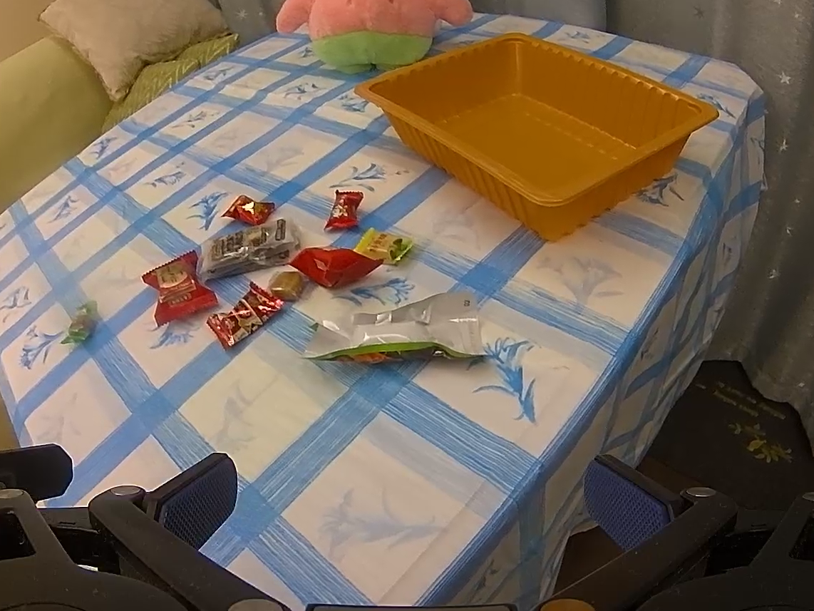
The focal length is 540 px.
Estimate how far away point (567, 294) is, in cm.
36.1
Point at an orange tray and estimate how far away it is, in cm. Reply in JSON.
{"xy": [548, 129], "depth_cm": 50.3}
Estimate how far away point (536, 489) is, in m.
0.280
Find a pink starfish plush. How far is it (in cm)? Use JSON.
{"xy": [370, 13], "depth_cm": 57.4}
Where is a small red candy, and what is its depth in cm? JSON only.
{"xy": [331, 267], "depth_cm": 36.9}
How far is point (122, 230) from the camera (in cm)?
52.0
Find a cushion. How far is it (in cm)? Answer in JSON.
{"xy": [136, 13], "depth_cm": 116.8}
